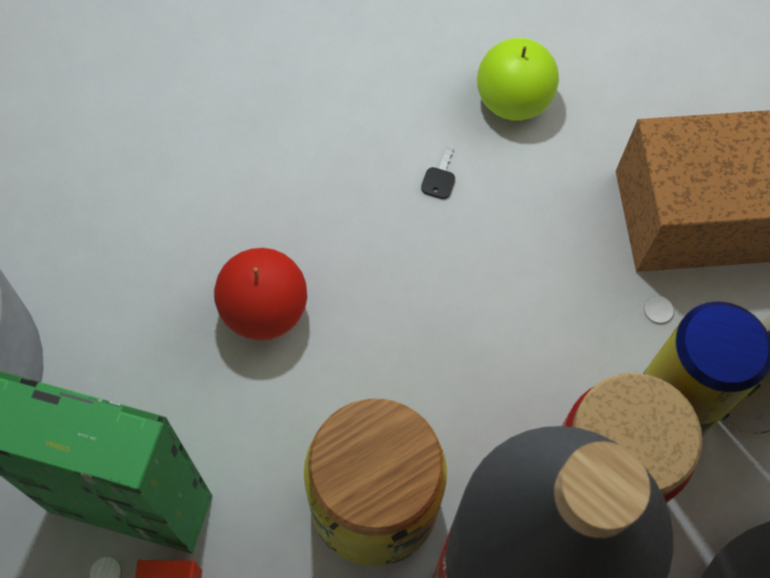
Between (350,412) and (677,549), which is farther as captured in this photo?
(677,549)

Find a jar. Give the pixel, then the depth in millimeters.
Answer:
(374, 481), 568 millimeters

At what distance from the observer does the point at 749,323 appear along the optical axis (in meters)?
0.572

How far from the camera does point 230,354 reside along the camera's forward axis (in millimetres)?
703

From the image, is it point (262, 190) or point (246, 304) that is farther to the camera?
point (262, 190)

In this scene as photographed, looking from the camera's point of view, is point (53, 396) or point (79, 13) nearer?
point (53, 396)

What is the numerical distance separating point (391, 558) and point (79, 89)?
0.422 metres

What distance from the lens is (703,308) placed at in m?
0.576

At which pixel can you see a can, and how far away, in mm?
[714, 359], 564 mm

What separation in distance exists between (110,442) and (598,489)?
253 millimetres

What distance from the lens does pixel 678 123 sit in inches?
27.57

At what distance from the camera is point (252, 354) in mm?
703

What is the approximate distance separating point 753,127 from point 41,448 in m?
0.493

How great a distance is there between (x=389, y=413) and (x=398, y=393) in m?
0.110

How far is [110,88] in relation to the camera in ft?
2.585

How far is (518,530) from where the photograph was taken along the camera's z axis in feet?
1.285

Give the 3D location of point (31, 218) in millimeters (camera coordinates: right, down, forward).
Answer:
(-251, -50, 742)

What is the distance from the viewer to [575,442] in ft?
1.349

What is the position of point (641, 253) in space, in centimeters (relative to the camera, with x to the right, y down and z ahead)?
(17.6, -2.4, 71.5)
